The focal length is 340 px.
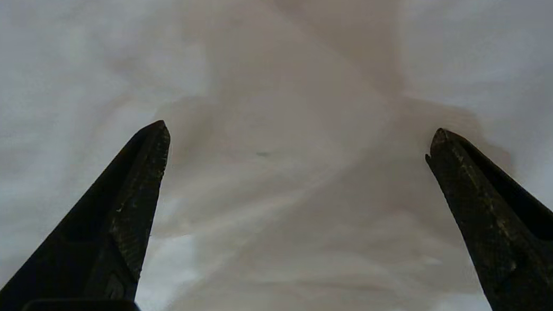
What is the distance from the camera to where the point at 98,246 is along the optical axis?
0.073 metres

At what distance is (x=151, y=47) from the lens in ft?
0.458

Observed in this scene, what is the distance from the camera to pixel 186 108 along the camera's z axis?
14.6cm

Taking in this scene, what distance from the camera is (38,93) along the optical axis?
150 millimetres

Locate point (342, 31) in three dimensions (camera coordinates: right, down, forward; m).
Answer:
(0.025, -0.046, 0.127)

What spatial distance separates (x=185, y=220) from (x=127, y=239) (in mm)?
72

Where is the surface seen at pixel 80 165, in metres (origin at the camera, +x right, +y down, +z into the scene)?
(-0.090, 0.005, 0.155)

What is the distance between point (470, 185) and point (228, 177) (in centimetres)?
9.3

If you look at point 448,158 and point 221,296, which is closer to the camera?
point 448,158

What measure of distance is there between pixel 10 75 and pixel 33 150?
34 mm

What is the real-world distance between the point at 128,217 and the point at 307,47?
0.088 m

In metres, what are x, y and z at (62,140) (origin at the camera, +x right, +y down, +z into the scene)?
(-0.097, -0.007, 0.153)

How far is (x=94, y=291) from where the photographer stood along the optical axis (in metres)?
0.068

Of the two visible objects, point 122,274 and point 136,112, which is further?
point 136,112

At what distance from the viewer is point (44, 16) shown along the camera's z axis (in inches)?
5.61

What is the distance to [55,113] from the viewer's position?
5.93 inches

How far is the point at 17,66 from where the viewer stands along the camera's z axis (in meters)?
0.149

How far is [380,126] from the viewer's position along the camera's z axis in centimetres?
13.9

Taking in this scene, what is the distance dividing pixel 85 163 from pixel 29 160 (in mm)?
28

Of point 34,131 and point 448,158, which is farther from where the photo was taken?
point 34,131

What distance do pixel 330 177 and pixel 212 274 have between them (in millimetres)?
76
